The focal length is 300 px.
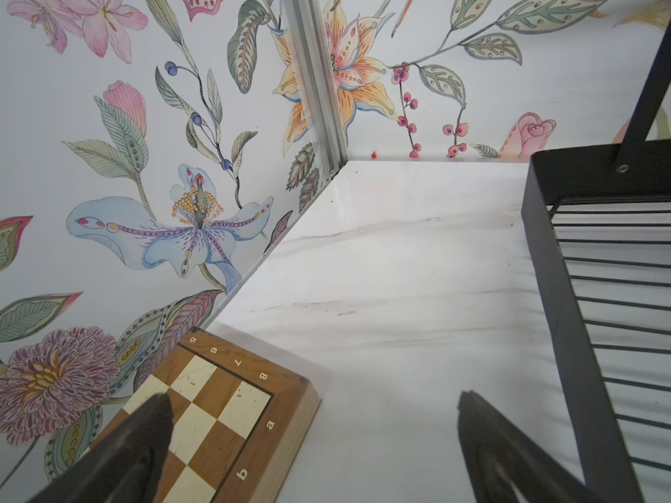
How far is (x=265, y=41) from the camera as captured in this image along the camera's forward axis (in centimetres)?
37.1

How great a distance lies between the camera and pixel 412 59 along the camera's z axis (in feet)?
1.30

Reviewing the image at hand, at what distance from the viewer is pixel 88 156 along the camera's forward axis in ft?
0.76

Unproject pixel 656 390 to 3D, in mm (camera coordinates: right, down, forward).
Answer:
(174, 71, 177)

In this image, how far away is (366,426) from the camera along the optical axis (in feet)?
0.64

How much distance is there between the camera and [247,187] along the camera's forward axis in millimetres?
386

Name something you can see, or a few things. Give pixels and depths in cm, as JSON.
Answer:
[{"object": "brown-and-cream chessboard", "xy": [226, 407], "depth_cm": 18.9}]

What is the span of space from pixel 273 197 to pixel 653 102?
0.38 m

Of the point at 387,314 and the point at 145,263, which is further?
the point at 145,263

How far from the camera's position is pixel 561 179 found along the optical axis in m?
0.26

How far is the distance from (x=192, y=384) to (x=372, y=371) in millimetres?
129

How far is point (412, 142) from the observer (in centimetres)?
46.6

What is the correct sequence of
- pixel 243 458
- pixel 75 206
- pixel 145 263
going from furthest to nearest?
pixel 145 263
pixel 75 206
pixel 243 458

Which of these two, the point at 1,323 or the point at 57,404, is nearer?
the point at 1,323

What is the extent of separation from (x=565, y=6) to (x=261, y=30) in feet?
1.09

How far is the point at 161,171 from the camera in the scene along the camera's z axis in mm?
287

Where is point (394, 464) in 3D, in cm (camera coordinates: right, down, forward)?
(3.3, 11.5, 17.8)

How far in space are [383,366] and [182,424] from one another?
0.14 metres
